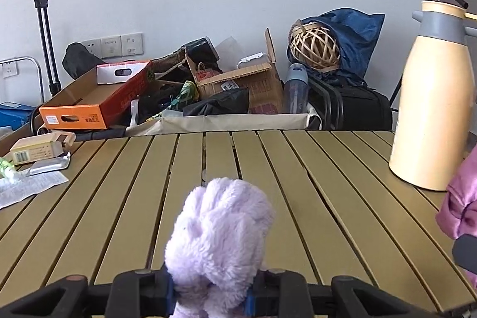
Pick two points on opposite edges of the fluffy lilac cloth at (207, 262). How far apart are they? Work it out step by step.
Physical size ≈ 3.6 cm
Opposite edges: (165, 263), (262, 261)
Apparent size = √((262 − 165)² + (263 − 261)²) = 97 px
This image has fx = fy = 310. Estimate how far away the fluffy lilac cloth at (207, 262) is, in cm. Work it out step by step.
Depth = focal length × physical size / apparent size = 310 × 3.6 / 97 = 11.5 cm
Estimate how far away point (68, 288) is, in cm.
8.6
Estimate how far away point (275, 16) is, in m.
1.097
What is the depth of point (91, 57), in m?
1.083
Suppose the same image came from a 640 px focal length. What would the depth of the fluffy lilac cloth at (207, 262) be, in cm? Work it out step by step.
Depth = focal length × physical size / apparent size = 640 × 3.6 / 97 = 23.8 cm
